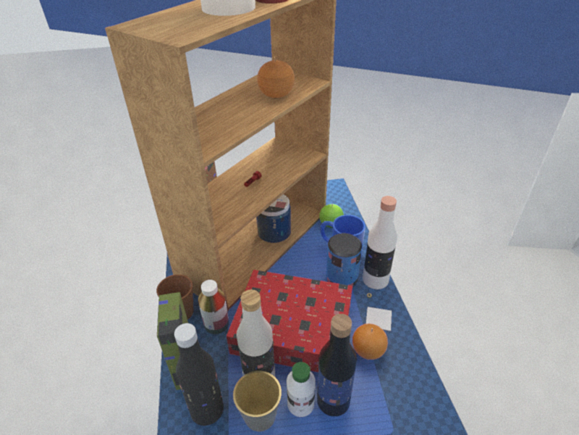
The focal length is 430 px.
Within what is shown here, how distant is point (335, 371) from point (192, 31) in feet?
1.800

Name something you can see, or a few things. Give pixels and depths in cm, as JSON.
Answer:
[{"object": "jar", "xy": [275, 221], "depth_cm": 102.8}, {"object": "bottle", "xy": [213, 308], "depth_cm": 83.4}]

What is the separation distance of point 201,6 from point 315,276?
60.3cm

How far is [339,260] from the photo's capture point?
36.03 inches

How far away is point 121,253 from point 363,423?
1827 mm

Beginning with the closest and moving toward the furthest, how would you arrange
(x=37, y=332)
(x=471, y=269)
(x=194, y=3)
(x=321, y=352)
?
1. (x=321, y=352)
2. (x=194, y=3)
3. (x=37, y=332)
4. (x=471, y=269)

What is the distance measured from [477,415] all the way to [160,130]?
1531 millimetres

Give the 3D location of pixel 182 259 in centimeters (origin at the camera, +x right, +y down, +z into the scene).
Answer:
(-22.8, 9.0, 91.4)

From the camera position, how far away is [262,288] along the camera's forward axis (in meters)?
0.900

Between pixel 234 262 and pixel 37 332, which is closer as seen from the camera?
pixel 234 262

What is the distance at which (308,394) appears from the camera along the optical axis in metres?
0.710

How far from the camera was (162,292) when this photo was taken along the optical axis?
0.898m

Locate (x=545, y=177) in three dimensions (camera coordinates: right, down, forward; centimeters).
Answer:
(117.3, -18.4, 197.1)

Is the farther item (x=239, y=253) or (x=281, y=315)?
(x=239, y=253)

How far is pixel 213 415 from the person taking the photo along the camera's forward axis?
73.7 cm

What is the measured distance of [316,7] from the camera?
2.814 feet

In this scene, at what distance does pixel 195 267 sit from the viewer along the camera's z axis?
2.938ft

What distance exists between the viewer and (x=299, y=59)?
94.7 cm
